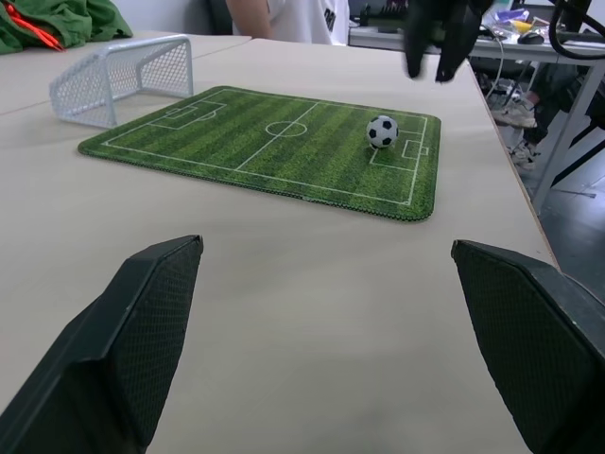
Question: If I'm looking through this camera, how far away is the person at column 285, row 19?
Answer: It's roughly 101.7 centimetres from the lens.

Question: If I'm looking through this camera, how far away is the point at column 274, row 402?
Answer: It's roughly 10.6 centimetres from the lens.

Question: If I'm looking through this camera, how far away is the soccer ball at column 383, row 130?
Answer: It's roughly 25.5 centimetres from the lens.

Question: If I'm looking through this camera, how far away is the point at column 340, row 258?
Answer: It's roughly 16.2 centimetres from the lens.

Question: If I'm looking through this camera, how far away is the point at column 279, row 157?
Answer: It's roughly 24.7 centimetres from the lens.

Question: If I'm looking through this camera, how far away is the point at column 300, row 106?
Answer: It's roughly 34.8 centimetres from the lens.

